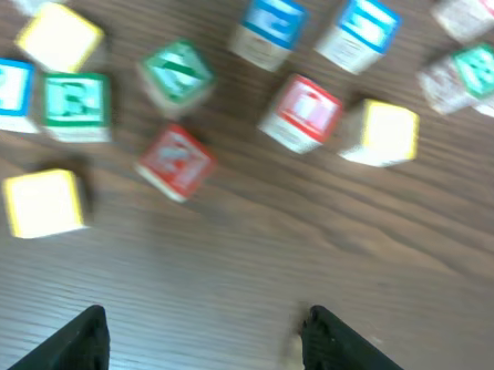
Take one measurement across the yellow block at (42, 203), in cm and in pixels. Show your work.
True size ≈ 3.1 cm
Edges: (37, 173), (48, 234)
Size in the image = √((48 − 37)² + (234 − 173)²) = 62 px
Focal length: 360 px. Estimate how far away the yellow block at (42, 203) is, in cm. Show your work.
Depth = focal length × true size / size in the image = 360 × 3.1 / 62 = 18.0 cm
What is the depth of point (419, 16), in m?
0.263
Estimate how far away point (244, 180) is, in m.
0.230
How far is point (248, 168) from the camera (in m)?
0.231
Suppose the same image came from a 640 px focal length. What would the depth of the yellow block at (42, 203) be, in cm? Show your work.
Depth = focal length × true size / size in the image = 640 × 3.1 / 62 = 32.0 cm
